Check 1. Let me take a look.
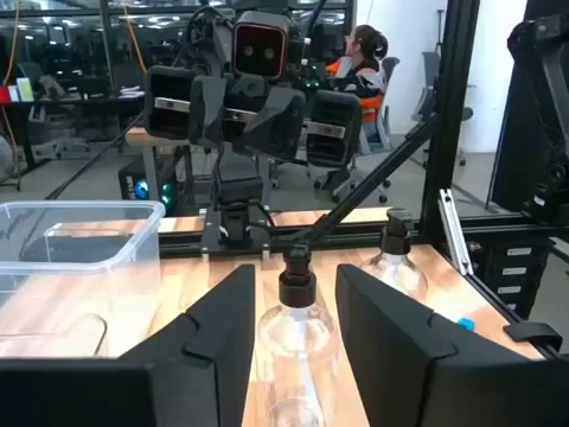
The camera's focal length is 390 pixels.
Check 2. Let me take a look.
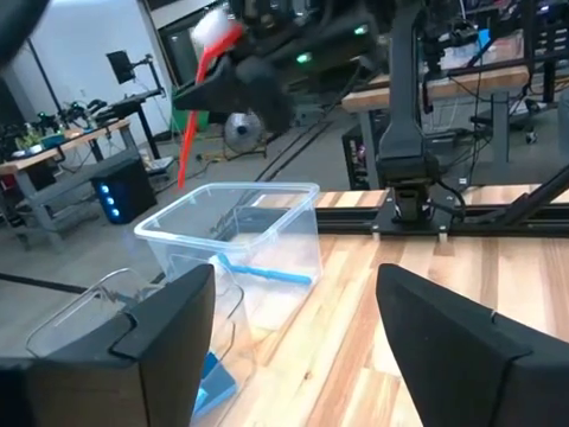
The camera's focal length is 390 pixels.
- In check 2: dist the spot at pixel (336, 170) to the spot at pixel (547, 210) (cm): 283.3
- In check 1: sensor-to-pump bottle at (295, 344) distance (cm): 30.7
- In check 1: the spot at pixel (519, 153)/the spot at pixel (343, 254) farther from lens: spot at pixel (519, 153)
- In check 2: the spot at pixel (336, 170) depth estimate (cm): 339.8
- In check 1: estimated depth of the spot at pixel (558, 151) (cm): 68.9
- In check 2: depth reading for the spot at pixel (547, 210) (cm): 59.0
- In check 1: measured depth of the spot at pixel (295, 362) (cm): 30.8
